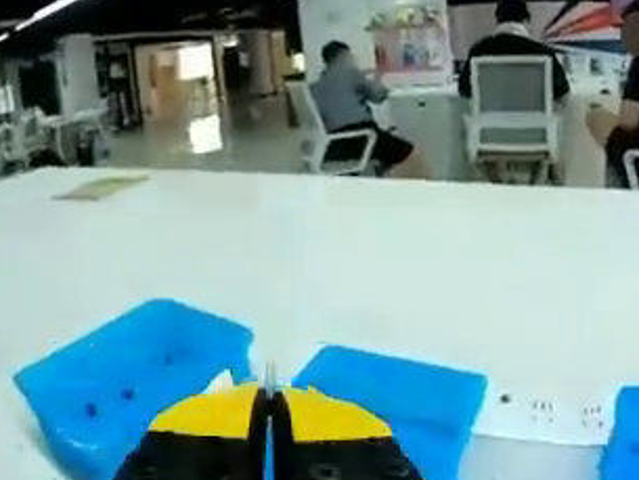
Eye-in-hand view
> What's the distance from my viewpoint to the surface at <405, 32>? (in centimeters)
Approx. 343.1 cm.
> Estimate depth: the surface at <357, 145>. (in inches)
Approx. 101.7 in.
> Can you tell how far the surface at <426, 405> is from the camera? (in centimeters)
Approx. 27.5 cm.
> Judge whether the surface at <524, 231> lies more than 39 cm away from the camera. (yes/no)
Yes.
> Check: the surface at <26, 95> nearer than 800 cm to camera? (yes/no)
Yes.
